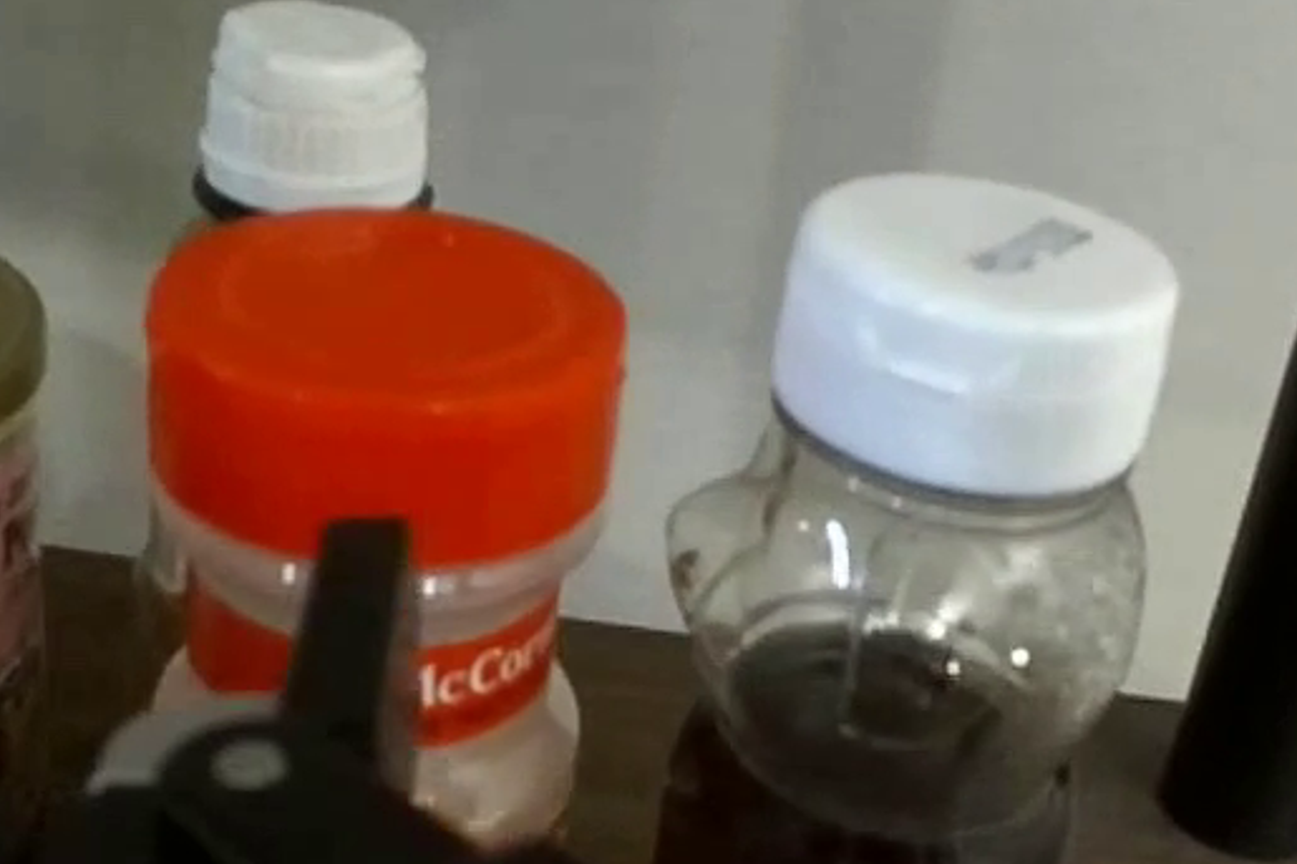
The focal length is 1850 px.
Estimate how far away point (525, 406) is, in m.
0.185
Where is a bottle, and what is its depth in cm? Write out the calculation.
Pixel: (910, 555)
Endpoints: (669, 557), (1142, 609)
Span in pixels = sqrt((1142 - 669)**2 + (609 - 557)**2) = 476 px
True span ~ 5.3 cm
Depth = focal length * true span / span in pixels = 1850 * 5.3 / 476 = 20.6 cm
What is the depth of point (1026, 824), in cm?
20.8
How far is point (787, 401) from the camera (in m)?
0.194
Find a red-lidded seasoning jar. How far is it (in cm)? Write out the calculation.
Pixel: (384, 348)
Endpoints: (155, 490), (590, 544)
Span in pixels = sqrt((590 - 155)**2 + (544 - 490)**2) = 438 px
True span ~ 4.6 cm
Depth = focal length * true span / span in pixels = 1850 * 4.6 / 438 = 19.4 cm
